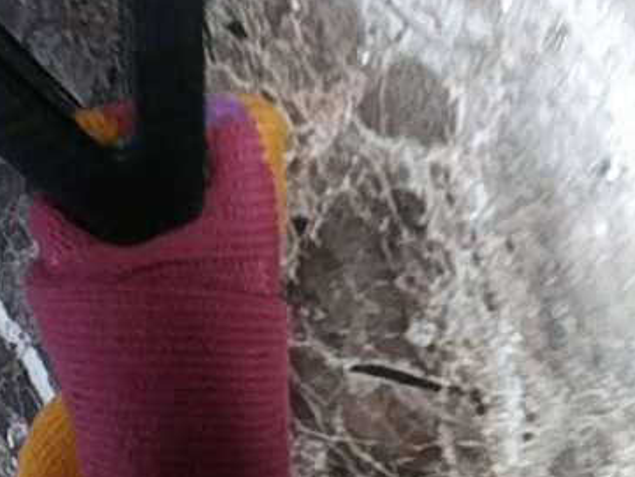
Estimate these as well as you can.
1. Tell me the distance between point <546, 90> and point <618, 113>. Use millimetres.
14 millimetres
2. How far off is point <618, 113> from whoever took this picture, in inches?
3.9 inches
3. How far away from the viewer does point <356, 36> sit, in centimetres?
10.5 centimetres
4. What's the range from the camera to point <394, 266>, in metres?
0.107 metres
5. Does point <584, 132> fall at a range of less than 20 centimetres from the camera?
yes
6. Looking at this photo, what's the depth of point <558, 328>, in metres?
0.103 metres
